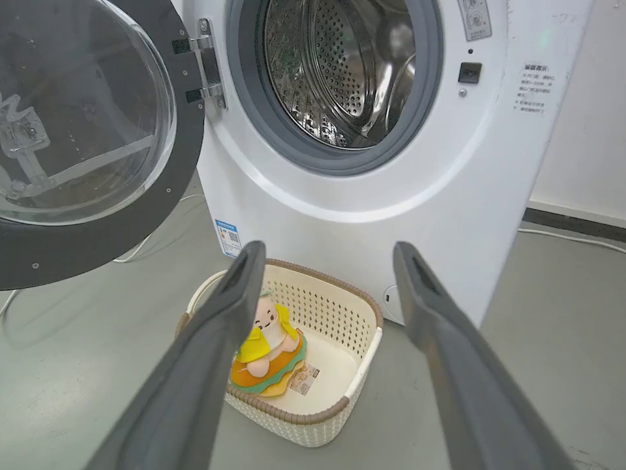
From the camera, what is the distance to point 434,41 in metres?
0.357

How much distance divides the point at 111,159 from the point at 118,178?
0.031m

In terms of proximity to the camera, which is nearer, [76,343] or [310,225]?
[310,225]

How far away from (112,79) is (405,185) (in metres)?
0.451

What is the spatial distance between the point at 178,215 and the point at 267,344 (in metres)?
0.738

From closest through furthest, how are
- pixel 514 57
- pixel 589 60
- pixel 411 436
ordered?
pixel 514 57
pixel 411 436
pixel 589 60

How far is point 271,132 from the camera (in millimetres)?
563

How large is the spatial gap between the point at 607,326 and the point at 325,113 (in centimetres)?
76.3

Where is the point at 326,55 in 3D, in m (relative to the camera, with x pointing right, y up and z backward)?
(0.031, 0.416, -0.733)

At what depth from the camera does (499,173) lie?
38.0 centimetres

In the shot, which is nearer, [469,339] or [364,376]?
[469,339]

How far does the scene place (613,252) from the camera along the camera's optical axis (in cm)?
78.3

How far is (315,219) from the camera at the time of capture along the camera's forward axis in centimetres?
58.8

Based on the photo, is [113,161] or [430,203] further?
[113,161]

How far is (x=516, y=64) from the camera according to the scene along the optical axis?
1.032 ft

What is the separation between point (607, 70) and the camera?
649mm

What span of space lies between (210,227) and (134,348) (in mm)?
442

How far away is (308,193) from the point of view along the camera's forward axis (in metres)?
0.587

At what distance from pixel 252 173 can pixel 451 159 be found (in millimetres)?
365

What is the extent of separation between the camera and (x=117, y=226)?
51.5 centimetres

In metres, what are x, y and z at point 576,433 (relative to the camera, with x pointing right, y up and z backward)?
(0.412, -0.312, -0.474)

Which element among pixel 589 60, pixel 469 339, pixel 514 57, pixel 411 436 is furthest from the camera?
pixel 589 60

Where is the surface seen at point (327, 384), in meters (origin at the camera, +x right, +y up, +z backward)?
(0.025, -0.263, -0.565)
